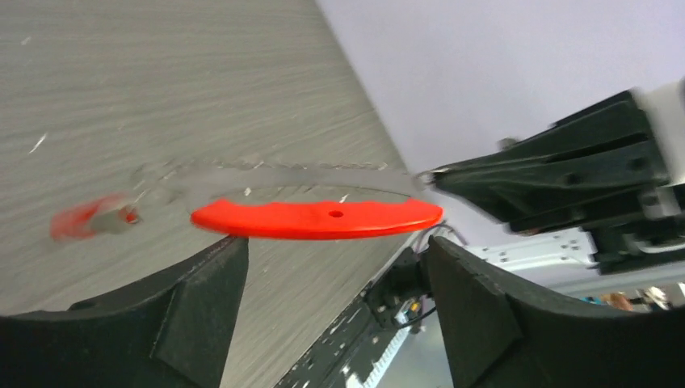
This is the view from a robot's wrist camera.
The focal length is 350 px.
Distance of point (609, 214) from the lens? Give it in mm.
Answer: 217 millimetres
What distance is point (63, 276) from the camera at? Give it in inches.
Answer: 13.2 inches
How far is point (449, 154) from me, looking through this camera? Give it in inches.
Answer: 33.1 inches
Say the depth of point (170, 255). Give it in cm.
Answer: 41.2 centimetres
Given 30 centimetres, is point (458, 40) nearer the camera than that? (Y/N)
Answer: N
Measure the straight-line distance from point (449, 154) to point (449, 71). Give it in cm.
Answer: 19.1 centimetres
